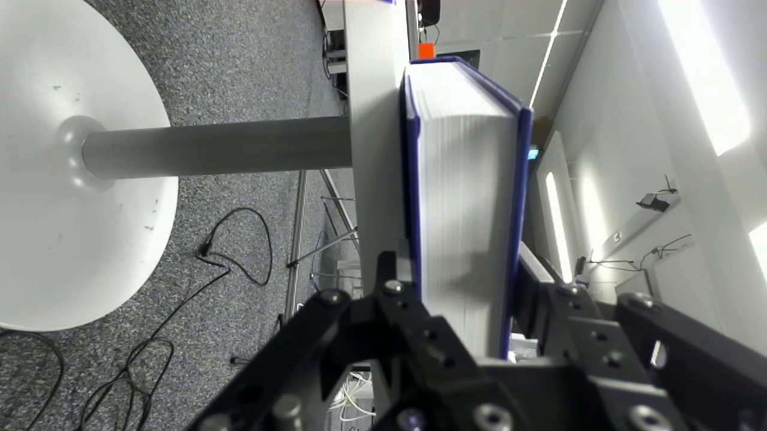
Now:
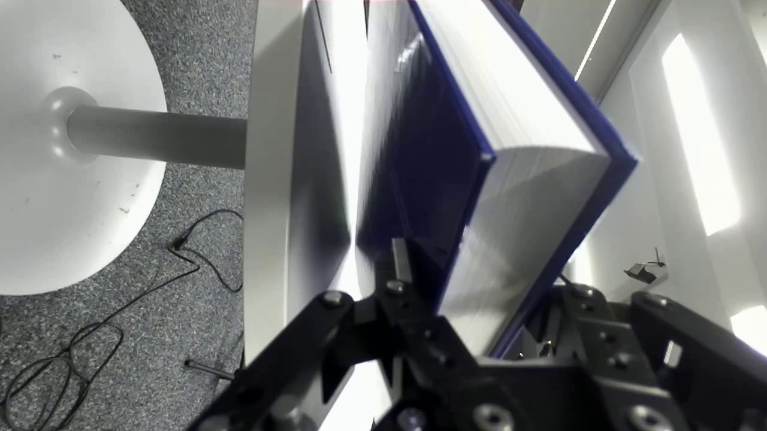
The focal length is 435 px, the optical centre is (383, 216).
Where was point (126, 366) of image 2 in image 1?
[179, 373]
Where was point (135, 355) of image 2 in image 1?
[185, 362]
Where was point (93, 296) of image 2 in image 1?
[137, 315]
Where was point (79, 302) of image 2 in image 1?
[126, 323]
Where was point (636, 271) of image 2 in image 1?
[648, 201]
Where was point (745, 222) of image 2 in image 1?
[756, 137]
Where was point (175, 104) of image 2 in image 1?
[175, 112]
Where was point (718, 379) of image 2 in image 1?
on the gripper
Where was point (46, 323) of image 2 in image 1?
[101, 349]
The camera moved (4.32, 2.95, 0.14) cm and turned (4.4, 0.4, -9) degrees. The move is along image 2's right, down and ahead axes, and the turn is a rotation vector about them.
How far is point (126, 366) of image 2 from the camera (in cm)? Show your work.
Same point in image 1: (179, 373)
Lens distortion: small
Without the rotation = (179, 373) rotated by (-4.4, -0.4, 9) degrees = (144, 377)
Disparity in x = 144 - 126 = 18 px
Pixels from centre = 144 - 383 = -239 px
Depth = (focal length * move right - pixels from centre * move ahead) / disparity = (435 * 4.32 - (-239) * 0.14) / 18 = (1879.2 - (-33.46)) / 18 = 1912.66 / 18 = 106.3 cm
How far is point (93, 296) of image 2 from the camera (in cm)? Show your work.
Same point in image 1: (137, 315)
Lens distortion: small
Without the rotation = (137, 315) rotated by (-4.4, -0.4, 9) degrees = (113, 310)
Disparity in x = 113 - 93 = 20 px
Pixels from centre = 113 - 383 = -270 px
Depth = (focal length * move right - pixels from centre * move ahead) / disparity = (435 * 4.32 - (-270) * 0.14) / 20 = (1879.2 - (-37.8)) / 20 = 1917 / 20 = 95.8 cm
